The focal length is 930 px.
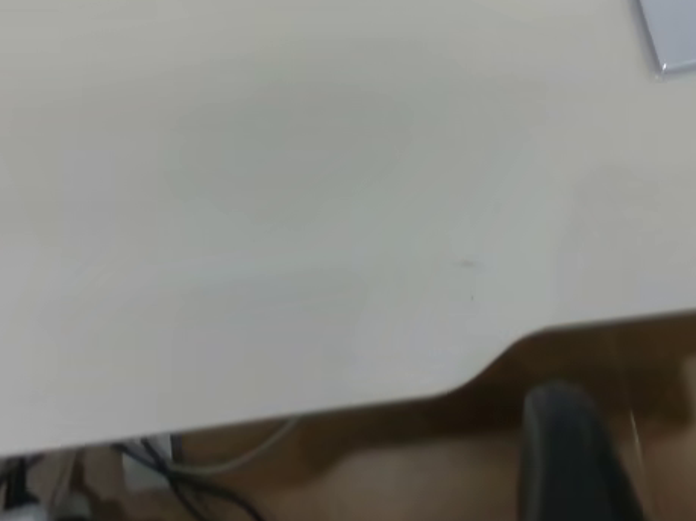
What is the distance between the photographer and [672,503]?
121.4 cm

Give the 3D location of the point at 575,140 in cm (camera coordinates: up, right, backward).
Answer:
(6.3, 11.9, -48.2)

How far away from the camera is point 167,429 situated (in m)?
0.439

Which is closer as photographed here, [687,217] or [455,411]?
[687,217]

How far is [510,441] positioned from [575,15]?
2.672 feet

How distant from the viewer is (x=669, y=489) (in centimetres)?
121.7

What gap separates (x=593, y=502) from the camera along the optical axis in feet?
0.306

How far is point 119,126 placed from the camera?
1.556ft

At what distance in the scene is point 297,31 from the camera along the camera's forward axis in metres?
0.490

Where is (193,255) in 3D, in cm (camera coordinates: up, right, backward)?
(0.3, -7.6, -46.0)

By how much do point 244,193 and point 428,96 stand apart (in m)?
0.109

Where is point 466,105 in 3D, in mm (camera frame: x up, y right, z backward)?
(82, 62, -484)

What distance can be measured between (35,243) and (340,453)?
80.3 centimetres

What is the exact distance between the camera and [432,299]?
0.461 meters

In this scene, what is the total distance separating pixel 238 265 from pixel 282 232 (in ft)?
0.090

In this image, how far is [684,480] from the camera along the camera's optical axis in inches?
48.05

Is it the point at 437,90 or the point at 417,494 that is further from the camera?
the point at 417,494

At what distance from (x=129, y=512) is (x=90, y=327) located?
0.797 meters

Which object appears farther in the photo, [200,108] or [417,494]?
[417,494]

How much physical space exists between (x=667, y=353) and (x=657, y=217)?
0.829m

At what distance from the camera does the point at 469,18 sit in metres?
0.494
